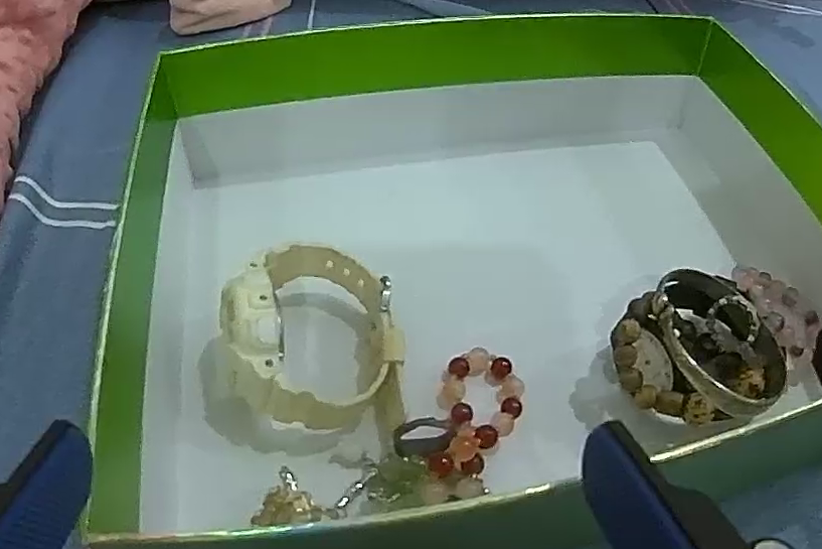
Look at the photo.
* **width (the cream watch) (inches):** 2.4
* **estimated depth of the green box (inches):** 10.3
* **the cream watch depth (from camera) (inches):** 7.5
